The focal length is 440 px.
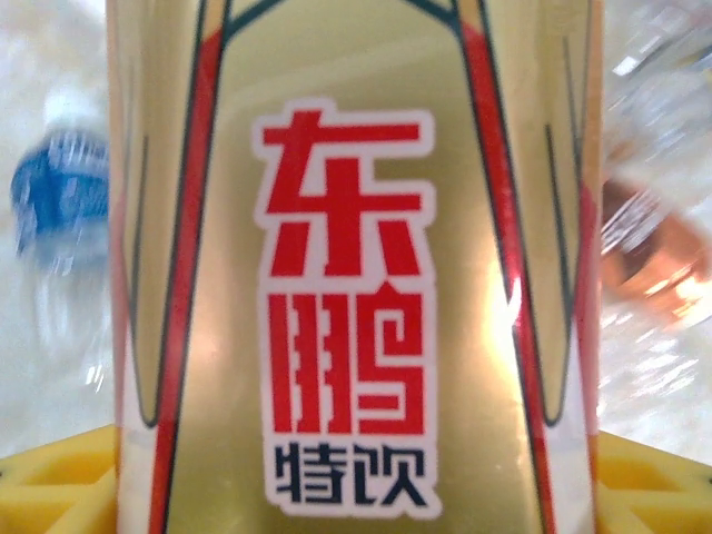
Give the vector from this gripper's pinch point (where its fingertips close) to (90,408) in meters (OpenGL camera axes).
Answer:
(-0.137, -0.039, -0.135)

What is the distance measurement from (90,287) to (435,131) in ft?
0.83

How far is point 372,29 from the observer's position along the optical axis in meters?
0.05

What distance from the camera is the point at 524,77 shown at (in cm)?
5.3

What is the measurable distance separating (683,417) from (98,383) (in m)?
0.35

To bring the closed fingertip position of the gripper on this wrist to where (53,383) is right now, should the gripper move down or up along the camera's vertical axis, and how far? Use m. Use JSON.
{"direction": "down", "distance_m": 0.026}

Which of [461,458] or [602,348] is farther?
[602,348]

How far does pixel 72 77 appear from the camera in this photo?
0.942ft

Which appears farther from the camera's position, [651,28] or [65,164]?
[651,28]

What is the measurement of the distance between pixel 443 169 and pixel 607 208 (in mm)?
248

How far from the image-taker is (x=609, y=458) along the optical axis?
0.231 feet

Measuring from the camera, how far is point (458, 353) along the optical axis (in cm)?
5.3

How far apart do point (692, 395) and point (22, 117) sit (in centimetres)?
46.2

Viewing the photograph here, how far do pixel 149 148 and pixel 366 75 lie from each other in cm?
2.9

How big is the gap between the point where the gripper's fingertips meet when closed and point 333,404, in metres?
0.04

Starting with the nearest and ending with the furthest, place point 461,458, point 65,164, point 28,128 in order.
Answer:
point 461,458
point 65,164
point 28,128

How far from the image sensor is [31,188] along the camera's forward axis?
7.99 inches

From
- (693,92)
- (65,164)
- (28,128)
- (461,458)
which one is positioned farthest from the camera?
(693,92)

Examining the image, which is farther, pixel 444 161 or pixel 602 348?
pixel 602 348

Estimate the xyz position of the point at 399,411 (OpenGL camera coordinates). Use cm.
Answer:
(0.6, -1.7, -5.3)

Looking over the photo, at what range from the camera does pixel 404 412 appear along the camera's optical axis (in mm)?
53

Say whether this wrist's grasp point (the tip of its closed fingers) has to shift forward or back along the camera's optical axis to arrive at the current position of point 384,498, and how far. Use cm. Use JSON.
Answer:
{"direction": "back", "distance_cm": 4.1}

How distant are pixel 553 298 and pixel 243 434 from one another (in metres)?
0.04

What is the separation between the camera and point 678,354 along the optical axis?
11.22 inches

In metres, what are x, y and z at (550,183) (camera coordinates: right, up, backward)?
(0.025, 0.011, -0.054)

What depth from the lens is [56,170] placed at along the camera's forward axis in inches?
7.96

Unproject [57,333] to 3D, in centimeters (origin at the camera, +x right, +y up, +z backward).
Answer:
(-16.1, -3.4, -23.9)
